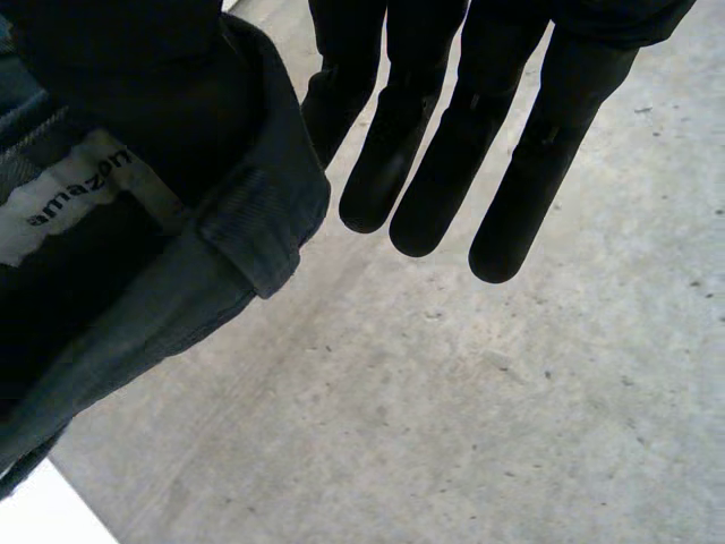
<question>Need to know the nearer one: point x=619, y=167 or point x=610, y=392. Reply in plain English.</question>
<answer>The nearer to the camera, of point x=619, y=167 and point x=610, y=392, is point x=610, y=392.</answer>
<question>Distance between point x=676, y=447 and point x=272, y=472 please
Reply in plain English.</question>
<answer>The real-world distance between point x=676, y=447 and point x=272, y=472 is approximately 576 mm.</answer>
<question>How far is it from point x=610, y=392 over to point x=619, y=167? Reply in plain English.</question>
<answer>The segment joining point x=610, y=392 and point x=619, y=167 has a length of 371 mm.</answer>
